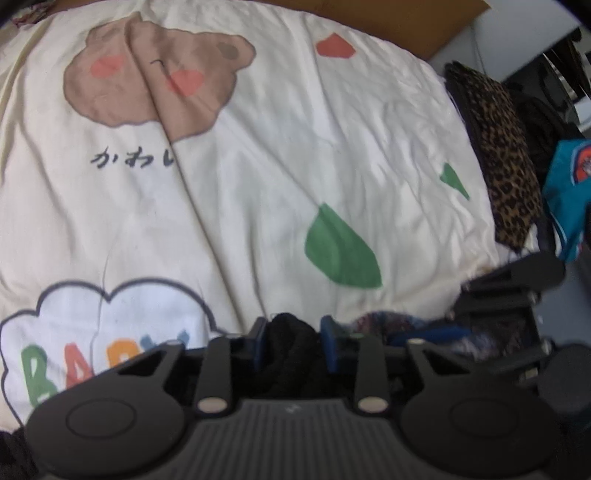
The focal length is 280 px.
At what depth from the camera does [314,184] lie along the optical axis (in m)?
0.211

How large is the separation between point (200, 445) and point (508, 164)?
1.519 ft

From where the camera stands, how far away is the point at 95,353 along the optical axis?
0.125m

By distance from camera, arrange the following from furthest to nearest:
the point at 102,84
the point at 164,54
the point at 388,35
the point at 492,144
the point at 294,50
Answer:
1. the point at 388,35
2. the point at 492,144
3. the point at 294,50
4. the point at 164,54
5. the point at 102,84

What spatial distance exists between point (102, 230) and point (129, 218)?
0.82 inches

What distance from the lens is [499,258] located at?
0.978 ft

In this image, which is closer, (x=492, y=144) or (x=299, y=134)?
(x=299, y=134)

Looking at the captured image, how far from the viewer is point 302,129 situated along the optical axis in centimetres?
22.2

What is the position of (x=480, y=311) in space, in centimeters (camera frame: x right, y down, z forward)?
(12.5, 3.4, 14.9)

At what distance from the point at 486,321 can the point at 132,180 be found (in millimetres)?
261

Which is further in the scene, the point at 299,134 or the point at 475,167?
the point at 475,167

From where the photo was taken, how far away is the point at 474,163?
1.041 ft

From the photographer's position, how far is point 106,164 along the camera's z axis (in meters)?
0.152

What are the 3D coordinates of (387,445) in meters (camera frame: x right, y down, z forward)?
(0.019, 0.038, 0.044)

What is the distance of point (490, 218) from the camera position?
0.288 m

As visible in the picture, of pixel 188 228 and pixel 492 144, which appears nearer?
pixel 188 228

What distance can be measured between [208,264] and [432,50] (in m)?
0.545

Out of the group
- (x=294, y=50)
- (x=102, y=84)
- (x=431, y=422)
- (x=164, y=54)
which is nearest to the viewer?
(x=431, y=422)

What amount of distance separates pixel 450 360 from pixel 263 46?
33.1 centimetres

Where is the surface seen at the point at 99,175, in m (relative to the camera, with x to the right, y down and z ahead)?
(-0.136, -0.060, 0.149)

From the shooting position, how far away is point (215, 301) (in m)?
0.159

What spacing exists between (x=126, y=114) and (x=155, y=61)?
0.075 metres

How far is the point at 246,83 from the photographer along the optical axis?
21.3cm
